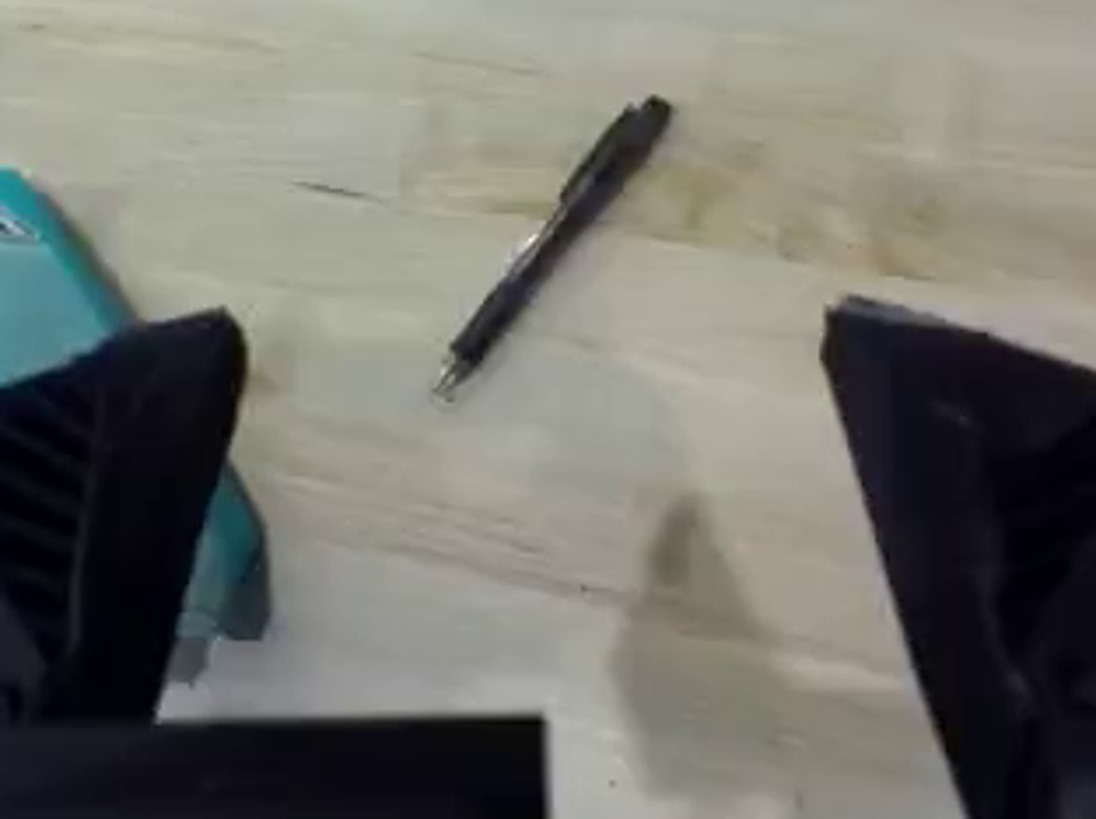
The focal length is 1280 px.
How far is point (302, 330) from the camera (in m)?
0.510
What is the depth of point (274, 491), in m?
0.491
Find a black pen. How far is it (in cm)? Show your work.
Location: (618, 159)
Edges: (441, 371), (663, 101)
Span in pixels = √((663 − 441)² + (371 − 101)²) = 350 px
Physical span ≈ 13.5 cm
Distance = focal length × physical span / span in pixels = 1280 × 13.5 / 350 = 49.4 cm
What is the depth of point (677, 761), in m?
0.430
